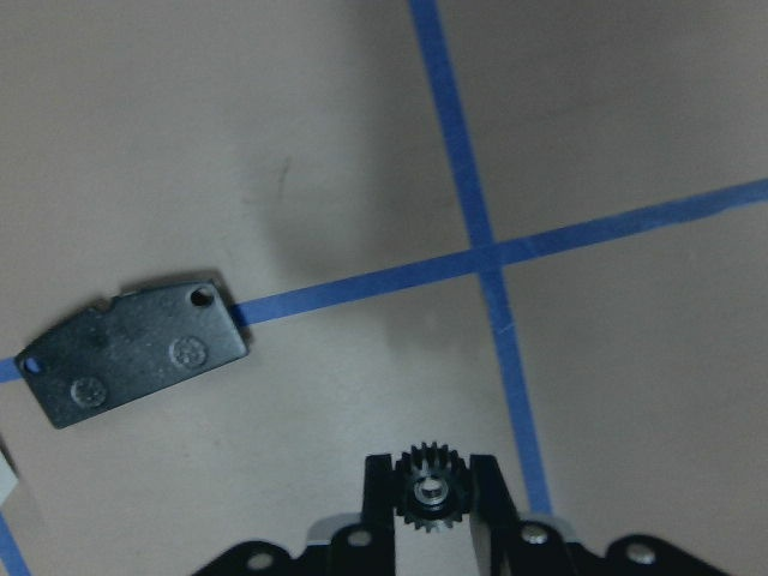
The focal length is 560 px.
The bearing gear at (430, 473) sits 14 cm from the camera.
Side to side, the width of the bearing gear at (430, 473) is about 2 cm.
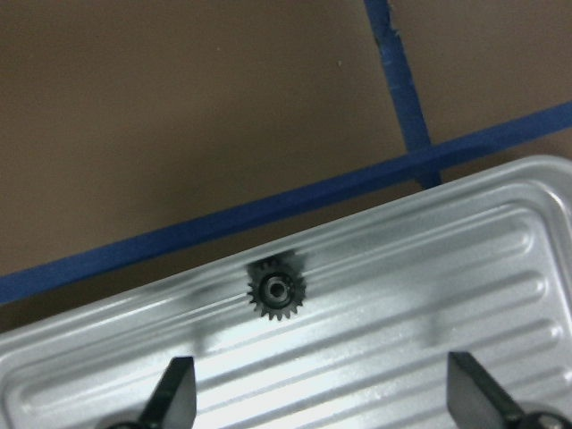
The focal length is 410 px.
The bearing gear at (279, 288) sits 16 cm from the camera.
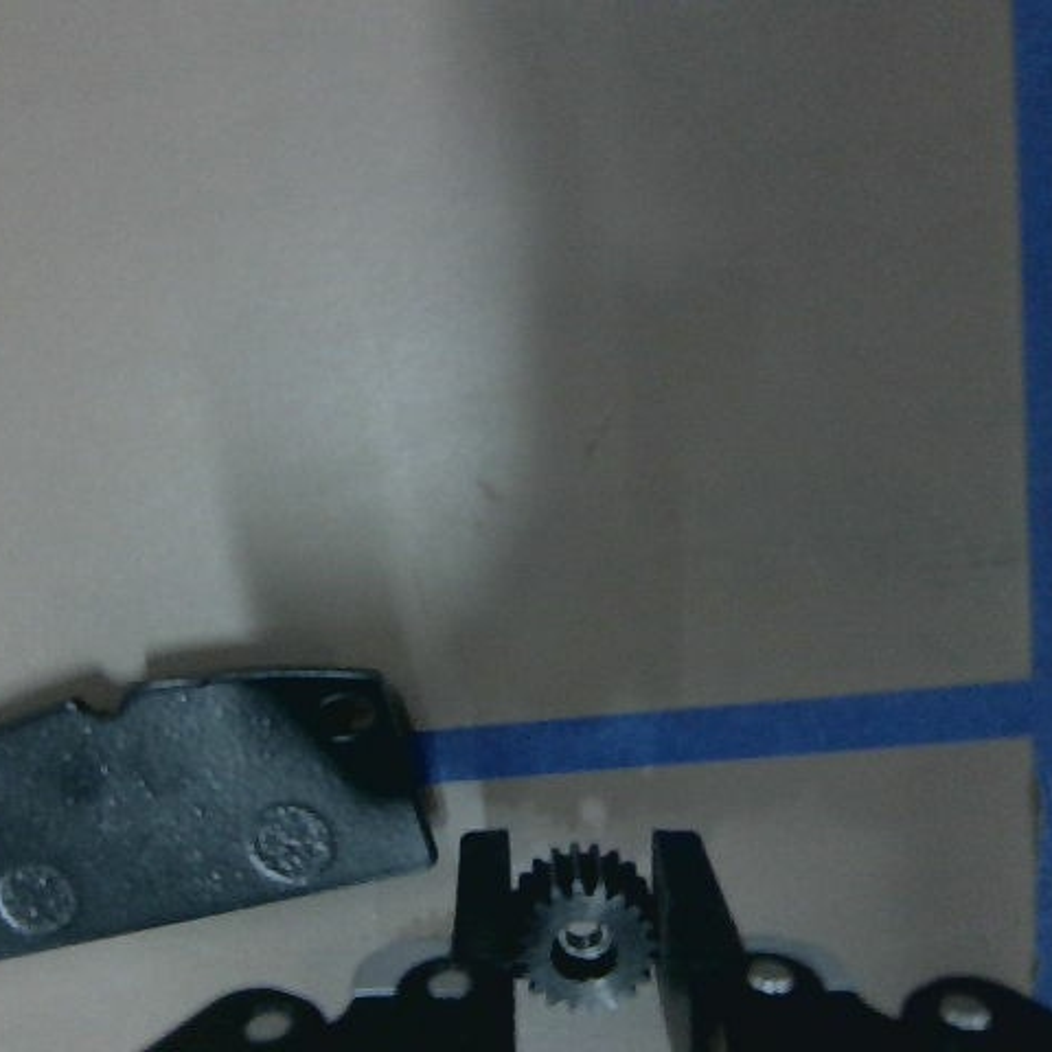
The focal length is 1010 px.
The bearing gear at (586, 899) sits 14 cm from the camera.
